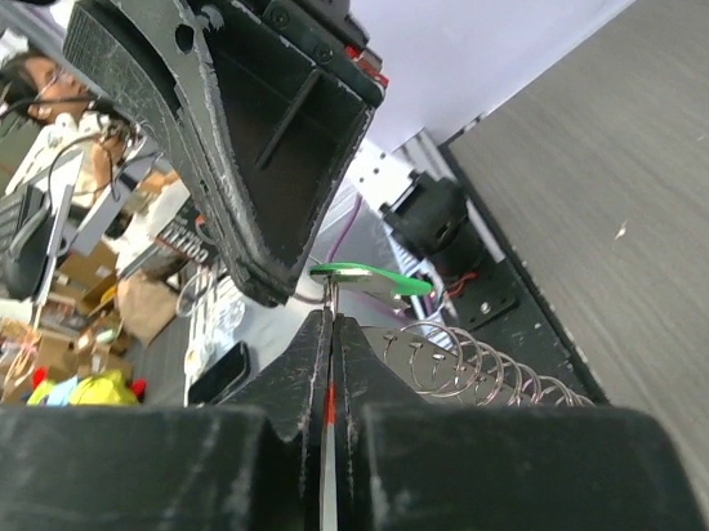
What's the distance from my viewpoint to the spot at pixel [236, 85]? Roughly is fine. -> It's roughly 16 cm from the lens.
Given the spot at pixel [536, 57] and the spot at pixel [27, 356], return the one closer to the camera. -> It looks like the spot at pixel [536, 57] is nearer.
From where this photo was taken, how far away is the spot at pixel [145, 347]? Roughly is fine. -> Roughly 298 cm.
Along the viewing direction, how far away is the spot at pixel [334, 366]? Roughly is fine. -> Roughly 10 cm.
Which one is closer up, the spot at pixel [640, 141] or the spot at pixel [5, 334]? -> The spot at pixel [640, 141] sits closer.
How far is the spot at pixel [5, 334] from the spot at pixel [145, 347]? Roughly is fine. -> About 103 cm.
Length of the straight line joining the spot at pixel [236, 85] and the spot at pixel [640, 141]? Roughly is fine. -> Around 55 cm.
